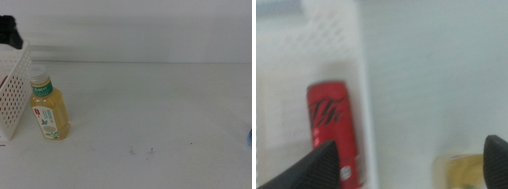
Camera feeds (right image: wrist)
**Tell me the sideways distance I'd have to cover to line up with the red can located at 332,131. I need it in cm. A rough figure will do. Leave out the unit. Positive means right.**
-8

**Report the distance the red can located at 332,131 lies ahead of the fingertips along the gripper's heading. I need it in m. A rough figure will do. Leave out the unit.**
0.14

